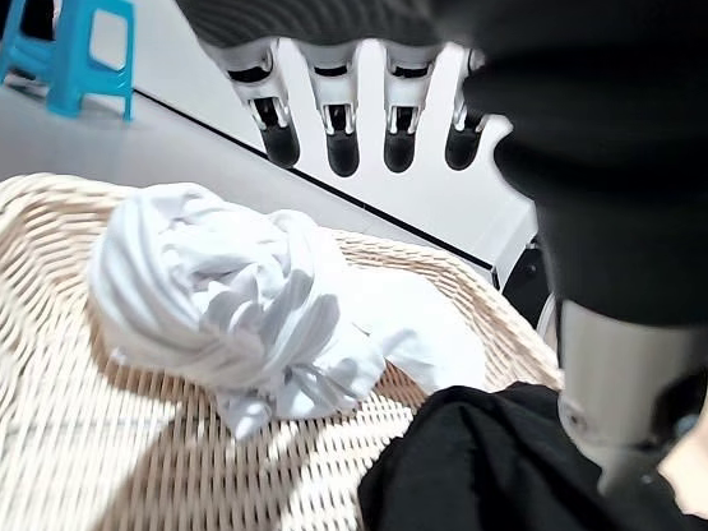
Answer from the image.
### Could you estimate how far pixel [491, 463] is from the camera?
18.0cm from the camera.

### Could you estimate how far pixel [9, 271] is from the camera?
19.5cm from the camera.

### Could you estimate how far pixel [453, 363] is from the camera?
28.6cm from the camera.

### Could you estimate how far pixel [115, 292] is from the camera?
19.4cm from the camera.

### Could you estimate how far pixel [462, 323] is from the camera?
32.2cm from the camera.

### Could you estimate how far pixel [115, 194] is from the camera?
25.7cm from the camera.

